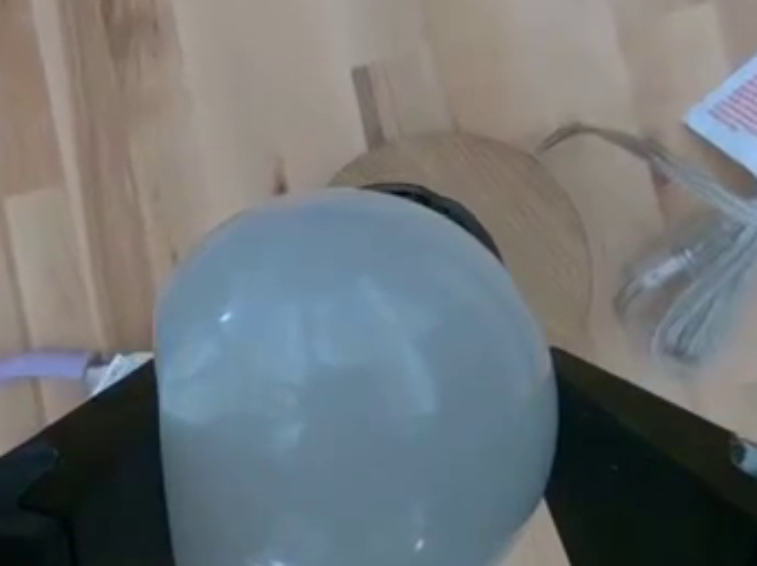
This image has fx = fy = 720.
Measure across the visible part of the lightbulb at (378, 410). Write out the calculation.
True size ≈ 4.8 cm
Endpoints: (160, 410), (556, 410)
Apparent size = 556 - 160 = 396 px
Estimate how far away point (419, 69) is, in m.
0.371
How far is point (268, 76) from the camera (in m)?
0.392
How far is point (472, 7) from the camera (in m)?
0.364
